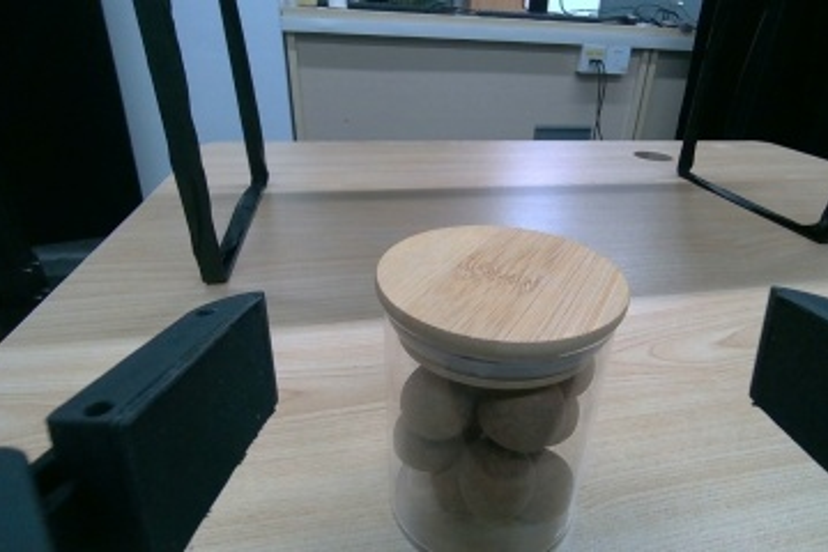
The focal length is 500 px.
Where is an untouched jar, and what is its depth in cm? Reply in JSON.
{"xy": [504, 302], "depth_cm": 12.9}
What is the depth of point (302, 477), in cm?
18.4
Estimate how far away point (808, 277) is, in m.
0.348
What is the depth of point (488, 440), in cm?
13.3
